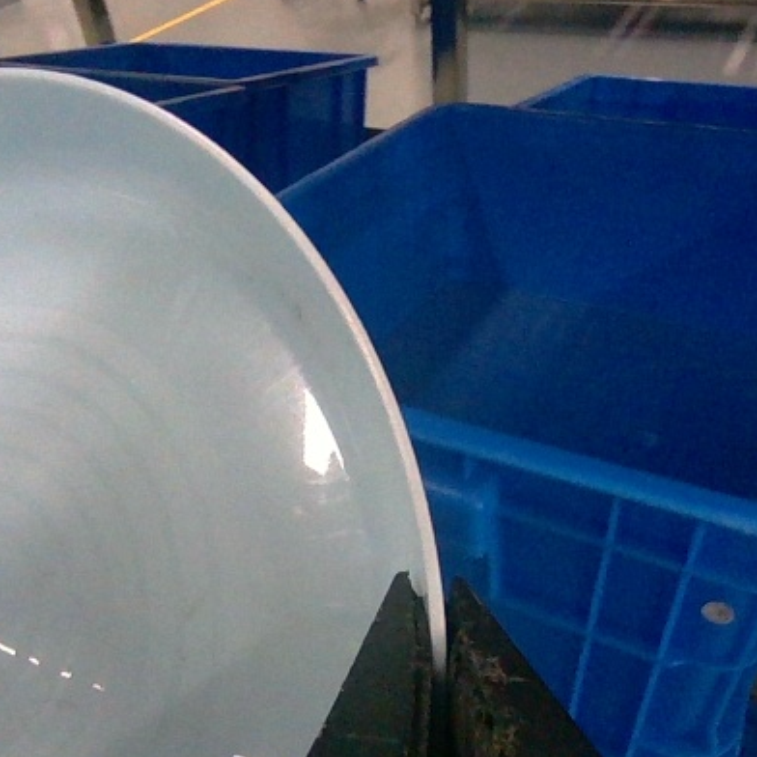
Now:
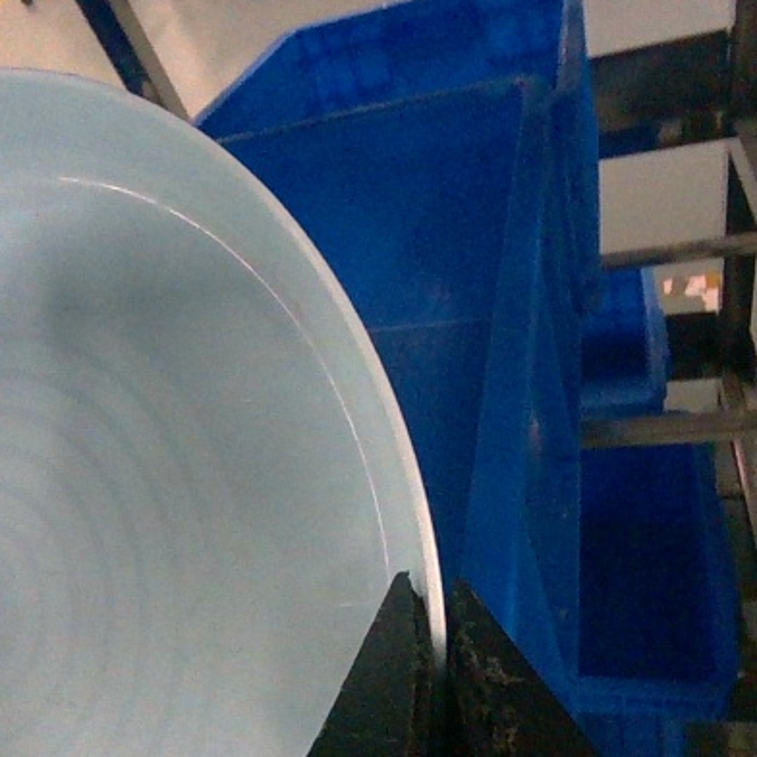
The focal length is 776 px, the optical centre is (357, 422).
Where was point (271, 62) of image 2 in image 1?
[570, 91]
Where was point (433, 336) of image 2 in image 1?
[671, 329]
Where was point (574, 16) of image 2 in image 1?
out of view
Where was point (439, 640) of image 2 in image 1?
on the gripper
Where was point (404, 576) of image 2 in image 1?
on the gripper
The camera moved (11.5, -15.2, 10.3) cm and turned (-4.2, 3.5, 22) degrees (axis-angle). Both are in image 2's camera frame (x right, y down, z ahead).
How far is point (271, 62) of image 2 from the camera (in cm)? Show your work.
In image 1: (570, 91)
Lens distortion: small
Corrected for the turn = (570, 91) rotated by (4.2, -3.5, -22) degrees = (375, -23)
Parallax in x = 375 − 271 = 104 px
Pixels from centre = 375 − 357 = 18 px
Depth = (focal length × move right − pixels from centre × move ahead) ÷ parallax = (776 × 11.5 − 18 × 10.3) ÷ 104 = (8924 − 185.4) ÷ 104 = 8738.6 ÷ 104 = 84.0 cm
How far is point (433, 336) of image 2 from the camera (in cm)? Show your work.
In image 1: (671, 329)
Lens distortion: small
Corrected for the turn = (671, 329) rotated by (4.2, -3.5, -22) degrees = (555, 172)
Parallax in y = 172 − 336 = -164 px
Pixels from centre = 172 − 422 = -250 px
Depth = (focal length × move down − pixels from centre × move ahead) ÷ parallax = (776 × (-15.2) − (-250) × 10.3) ÷ (-164) = (-11795.2 − (-2575)) ÷ (-164) = -9220.2 ÷ (-164) = 56.2 cm
